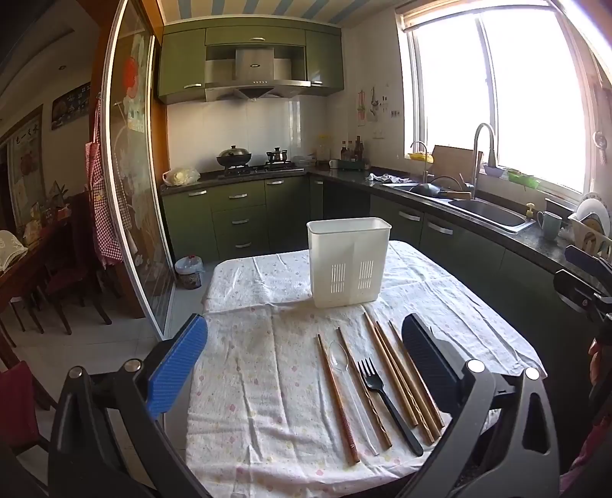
Looking through the camera, the spot at (255, 195) is about 1.93 metres away.
From the viewpoint of this photo, the spot at (300, 58) is 1.77 metres away.
The estimated distance from the spot at (496, 233) to the spot at (300, 58) is 2.30 metres.
The distance from the camera to the spot at (430, 69) is 1.19 metres.
